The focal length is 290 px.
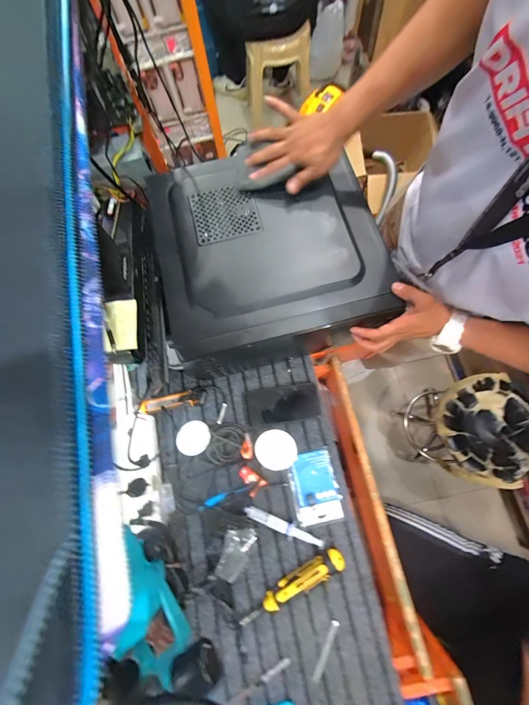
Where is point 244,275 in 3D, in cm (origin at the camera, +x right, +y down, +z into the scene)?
(-3.5, -13.8, 51.1)

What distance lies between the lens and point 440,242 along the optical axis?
0.431 metres

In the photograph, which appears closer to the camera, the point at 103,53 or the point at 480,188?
the point at 480,188

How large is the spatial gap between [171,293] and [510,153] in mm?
470

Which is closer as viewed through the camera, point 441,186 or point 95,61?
point 441,186

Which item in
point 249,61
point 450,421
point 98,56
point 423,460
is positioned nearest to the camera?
point 98,56

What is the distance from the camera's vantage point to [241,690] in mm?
507

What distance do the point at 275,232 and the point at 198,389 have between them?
0.366m

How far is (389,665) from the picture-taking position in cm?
51.3

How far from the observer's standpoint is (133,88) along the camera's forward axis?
1.967ft

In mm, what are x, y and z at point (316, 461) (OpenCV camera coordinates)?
(109, 225, 592)

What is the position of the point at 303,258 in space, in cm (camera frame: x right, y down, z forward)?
(7.2, -17.2, 52.4)

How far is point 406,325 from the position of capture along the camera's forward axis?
0.493m

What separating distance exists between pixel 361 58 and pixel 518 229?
6.034 ft

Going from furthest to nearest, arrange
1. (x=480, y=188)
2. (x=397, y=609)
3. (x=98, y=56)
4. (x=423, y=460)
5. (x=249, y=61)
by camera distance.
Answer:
(x=249, y=61)
(x=423, y=460)
(x=397, y=609)
(x=98, y=56)
(x=480, y=188)

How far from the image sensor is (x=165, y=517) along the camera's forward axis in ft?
1.895

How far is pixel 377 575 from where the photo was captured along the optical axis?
0.613 m

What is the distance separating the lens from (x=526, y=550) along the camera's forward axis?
3.862 ft

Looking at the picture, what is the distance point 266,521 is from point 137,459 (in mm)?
292

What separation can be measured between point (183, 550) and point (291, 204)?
705 mm

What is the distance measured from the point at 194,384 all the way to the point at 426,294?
1.600ft

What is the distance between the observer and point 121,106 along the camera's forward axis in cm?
61.3

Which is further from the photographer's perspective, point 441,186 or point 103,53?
point 103,53
